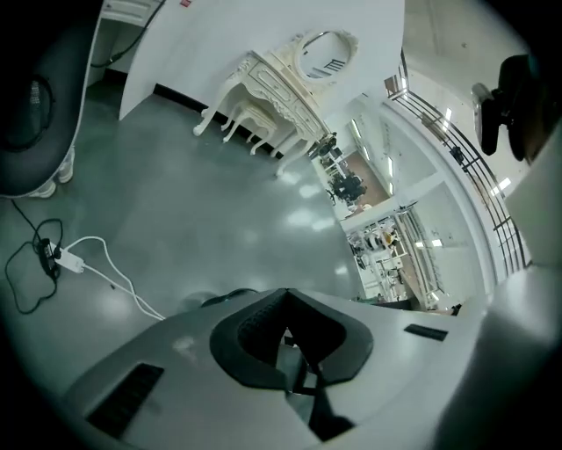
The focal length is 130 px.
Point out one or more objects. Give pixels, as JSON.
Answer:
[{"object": "white cable", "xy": [103, 276]}]

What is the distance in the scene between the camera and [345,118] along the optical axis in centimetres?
375.6

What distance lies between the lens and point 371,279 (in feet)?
11.52

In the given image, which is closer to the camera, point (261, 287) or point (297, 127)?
point (261, 287)

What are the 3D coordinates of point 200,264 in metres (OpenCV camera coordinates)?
(-0.403, 0.196, 0.567)

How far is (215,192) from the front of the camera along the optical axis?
0.81 m

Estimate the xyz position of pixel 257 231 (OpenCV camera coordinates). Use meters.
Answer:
(-0.190, 0.057, 0.947)

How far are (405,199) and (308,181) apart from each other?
1.92 meters

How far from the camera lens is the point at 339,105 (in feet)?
3.90

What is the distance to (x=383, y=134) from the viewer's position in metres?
3.19

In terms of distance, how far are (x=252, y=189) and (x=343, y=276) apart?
1.74m

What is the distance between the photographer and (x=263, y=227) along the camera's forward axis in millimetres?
1018

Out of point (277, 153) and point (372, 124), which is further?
point (372, 124)

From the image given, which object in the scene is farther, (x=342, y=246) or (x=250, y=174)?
(x=342, y=246)

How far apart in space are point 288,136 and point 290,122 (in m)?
0.18

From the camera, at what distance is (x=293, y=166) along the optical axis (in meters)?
2.22

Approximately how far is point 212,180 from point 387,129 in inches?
198.01

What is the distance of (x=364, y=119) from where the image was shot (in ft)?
12.23
